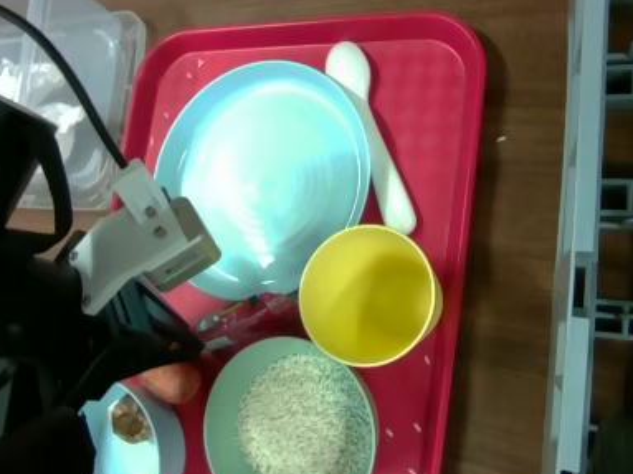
How far forward until the jaws are level with the yellow cup @ 371,293? Use a full sentence. -> The forward distance from the fingertips along the tool axis to the yellow cup @ 371,293 is 24 centimetres.
Along the approach axis only, how far from the fingertips to the white spoon @ 346,61? Use a full sentence. -> In the gripper's forward direction, the gap from the tips to the white spoon @ 346,61 measures 34 centimetres.
Sideways distance, fingertips to the yellow cup @ 371,293? Use a full sentence. -> The off-center distance of the yellow cup @ 371,293 from the gripper centerline is 2 centimetres to the right.
Looking at this wrist-camera photo, should the end effector go up or down to be pointed right at the white spoon @ 346,61? Use a full sentence. -> From the wrist cam's viewpoint, getting the tool on the white spoon @ 346,61 means going up.
